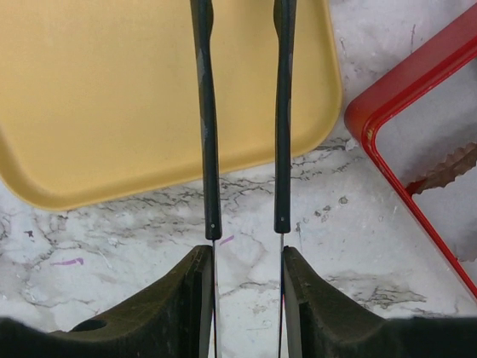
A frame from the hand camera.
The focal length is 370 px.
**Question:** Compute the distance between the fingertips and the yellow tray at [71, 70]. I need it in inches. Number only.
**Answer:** 6.4

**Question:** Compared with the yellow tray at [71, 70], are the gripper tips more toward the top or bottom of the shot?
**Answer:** bottom

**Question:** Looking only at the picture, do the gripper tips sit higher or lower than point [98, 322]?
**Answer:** higher

